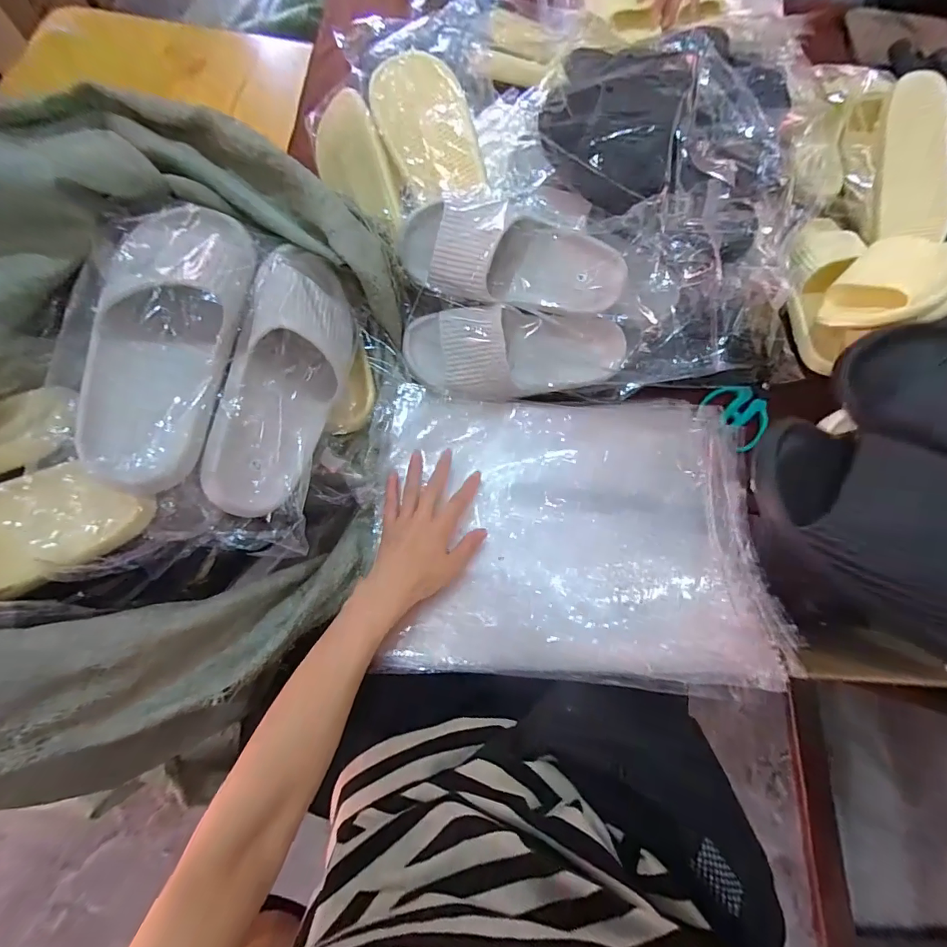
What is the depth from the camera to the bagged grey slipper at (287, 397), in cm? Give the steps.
Edge pixels: (321, 259), (242, 517)
Actual size parallel to the image plane ≈ 26.9 cm
Apparent size = √((321 − 242)² + (517 − 259)²) = 270 px
Focal length ≈ 450 px
Depth = focal length × actual size / apparent size = 450 × 26.9 / 270 = 44.8 cm
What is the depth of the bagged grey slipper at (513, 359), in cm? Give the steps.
Edge pixels: (402, 352), (626, 352)
Actual size parallel to the image plane ≈ 26.4 cm
Apparent size = 626 − 402 = 224 px
Depth = focal length × actual size / apparent size = 450 × 26.4 / 224 = 53.0 cm
